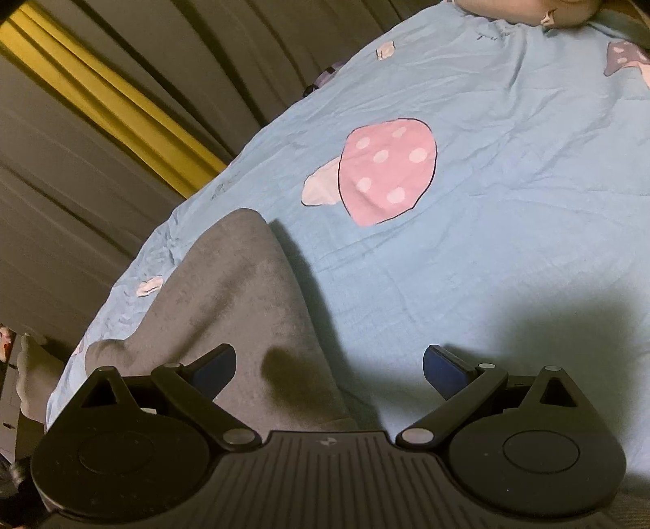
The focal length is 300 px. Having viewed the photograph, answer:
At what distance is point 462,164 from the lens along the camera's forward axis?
0.709 feet

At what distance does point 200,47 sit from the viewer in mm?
822

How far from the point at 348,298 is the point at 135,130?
113.3 cm

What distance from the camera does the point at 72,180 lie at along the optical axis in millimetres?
890

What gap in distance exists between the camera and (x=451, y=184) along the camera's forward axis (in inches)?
8.51

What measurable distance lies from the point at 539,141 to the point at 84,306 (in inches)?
72.59

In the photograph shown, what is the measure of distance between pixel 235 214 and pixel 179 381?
0.228 metres

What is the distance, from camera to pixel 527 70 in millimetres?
207

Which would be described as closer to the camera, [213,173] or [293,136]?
[293,136]

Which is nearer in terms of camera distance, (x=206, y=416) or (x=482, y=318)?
(x=206, y=416)

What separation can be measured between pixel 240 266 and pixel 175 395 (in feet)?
0.586

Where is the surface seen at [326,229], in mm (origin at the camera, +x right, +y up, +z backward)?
(1, 43, -273)

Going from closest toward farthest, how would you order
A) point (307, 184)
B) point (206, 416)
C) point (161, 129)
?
point (206, 416) < point (307, 184) < point (161, 129)

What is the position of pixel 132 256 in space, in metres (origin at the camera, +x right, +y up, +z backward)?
(-0.914, 0.101, -1.226)

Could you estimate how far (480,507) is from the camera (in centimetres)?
3.5

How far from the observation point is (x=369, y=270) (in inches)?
9.01

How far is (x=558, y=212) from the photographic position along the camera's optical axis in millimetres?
153
